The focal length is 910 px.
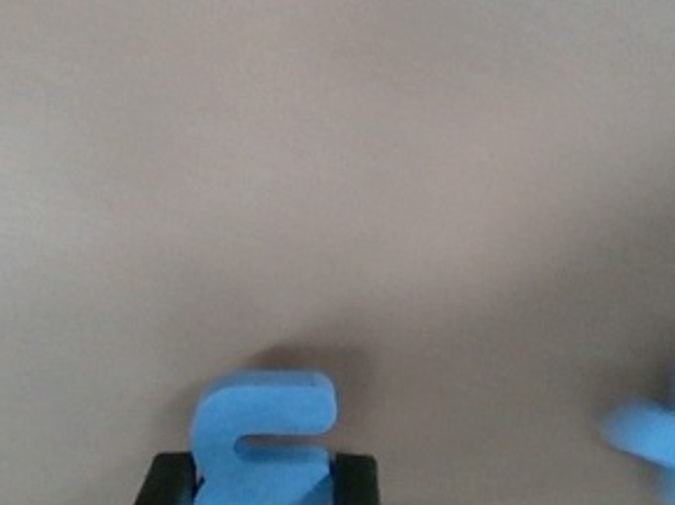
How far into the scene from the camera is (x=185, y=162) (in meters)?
0.163

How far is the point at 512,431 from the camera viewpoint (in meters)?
0.170

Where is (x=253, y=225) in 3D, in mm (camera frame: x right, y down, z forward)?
(-15, -5, 164)

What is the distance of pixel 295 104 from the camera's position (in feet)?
0.527

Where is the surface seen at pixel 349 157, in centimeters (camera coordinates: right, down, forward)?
(0.2, -1.7, 16.2)

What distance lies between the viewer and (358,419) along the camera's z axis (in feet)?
0.558

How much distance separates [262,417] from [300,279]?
0.092 feet

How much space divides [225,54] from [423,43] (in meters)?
0.035

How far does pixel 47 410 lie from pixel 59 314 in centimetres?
1.9

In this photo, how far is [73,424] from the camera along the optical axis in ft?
0.561

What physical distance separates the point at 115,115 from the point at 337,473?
7.4 cm

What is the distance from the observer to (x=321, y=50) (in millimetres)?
159

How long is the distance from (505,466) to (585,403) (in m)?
0.019

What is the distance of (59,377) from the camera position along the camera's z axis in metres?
0.169

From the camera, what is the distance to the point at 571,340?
0.167 meters

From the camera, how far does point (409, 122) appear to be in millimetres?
161

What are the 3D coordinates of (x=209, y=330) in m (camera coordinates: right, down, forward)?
(-0.024, 0.014, 0.168)

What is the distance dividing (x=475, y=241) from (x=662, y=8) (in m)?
0.052
